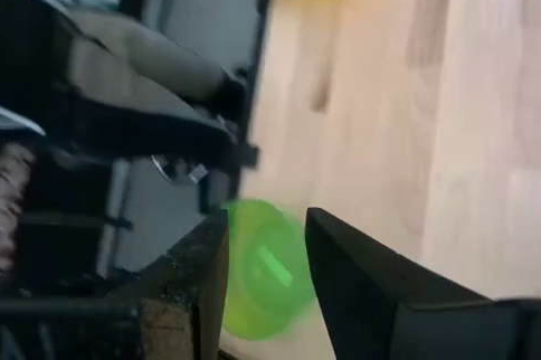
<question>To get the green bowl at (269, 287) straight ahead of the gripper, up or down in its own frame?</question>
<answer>It's down in the gripper's frame.</answer>
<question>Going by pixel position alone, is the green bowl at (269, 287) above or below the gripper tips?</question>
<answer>In the picture, the green bowl at (269, 287) is below the gripper tips.</answer>
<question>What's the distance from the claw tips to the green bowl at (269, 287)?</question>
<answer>The gap is 9.4 inches.</answer>
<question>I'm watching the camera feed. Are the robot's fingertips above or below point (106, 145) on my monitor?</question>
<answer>In the picture, the robot's fingertips are below point (106, 145).</answer>
